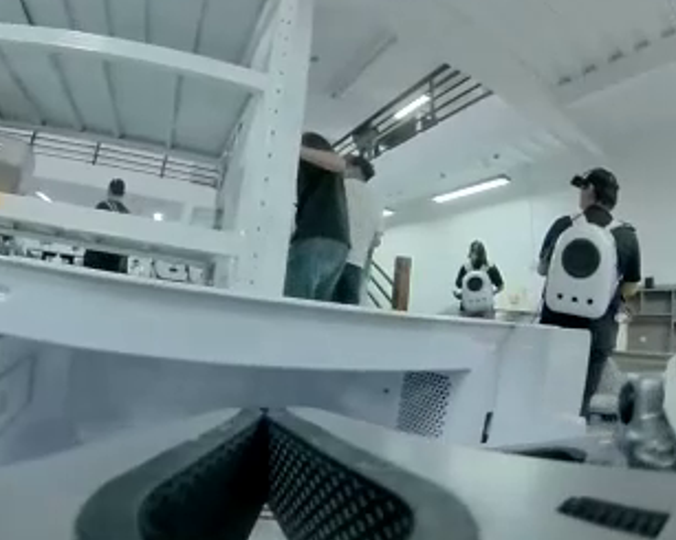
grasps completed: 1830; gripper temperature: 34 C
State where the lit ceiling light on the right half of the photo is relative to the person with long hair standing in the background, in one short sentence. The lit ceiling light is above the person with long hair.
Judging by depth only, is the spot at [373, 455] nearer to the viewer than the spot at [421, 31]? Yes.
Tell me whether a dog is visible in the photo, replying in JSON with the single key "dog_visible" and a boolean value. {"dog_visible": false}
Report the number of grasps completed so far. 1830 grasps
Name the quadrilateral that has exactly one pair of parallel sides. A trapezoid (trapezium)
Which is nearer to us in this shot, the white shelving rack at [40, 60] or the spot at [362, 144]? The white shelving rack at [40, 60].
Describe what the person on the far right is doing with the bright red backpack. The backpack on the person at the far right is white with a dark round panel, not bright red, and it's being worn on their back.
